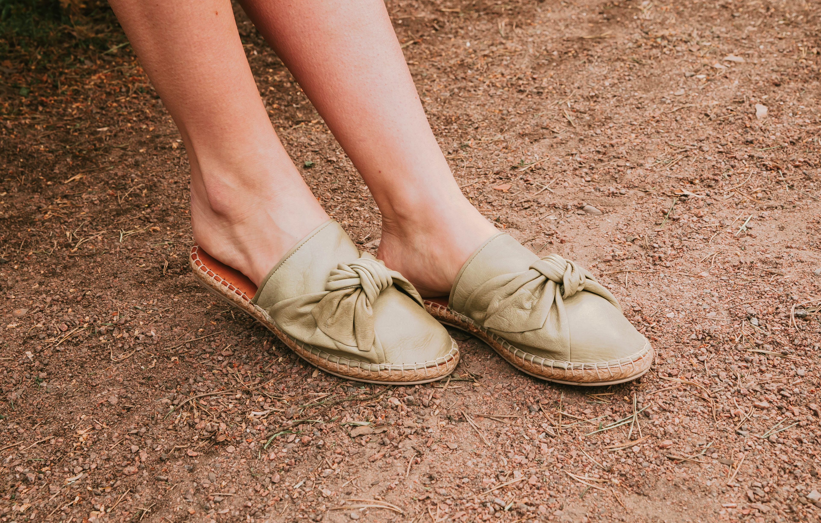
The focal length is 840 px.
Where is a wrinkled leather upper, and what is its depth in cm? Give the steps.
Pixel: (349, 303)
Opposite edges: (273, 267), (447, 351)
Size in the image = sqrt((447 - 273)**2 + (351 - 267)**2) = 193 px
Actual size ~ 16.3 cm
Depth = focal length * actual size / size in the image = 840 * 16.3 / 193 = 70.9 cm
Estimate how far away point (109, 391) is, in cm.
73.2
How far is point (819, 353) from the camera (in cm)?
71.9
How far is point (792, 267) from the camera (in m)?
0.81
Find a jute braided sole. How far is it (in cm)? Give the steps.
Pixel: (304, 351)
Opposite edges: (194, 274), (435, 380)
Size in the image = sqrt((435 - 194)**2 + (380 - 274)**2) = 263 px
Actual size ~ 22.8 cm
Depth = focal length * actual size / size in the image = 840 * 22.8 / 263 = 72.8 cm
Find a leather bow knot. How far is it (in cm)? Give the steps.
Pixel: (534, 295)
Opposite edges: (469, 306), (592, 277)
Size in the image = sqrt((592 - 469)**2 + (306 - 277)**2) = 126 px
Actual size ~ 10.5 cm
Depth = focal length * actual size / size in the image = 840 * 10.5 / 126 = 70.0 cm
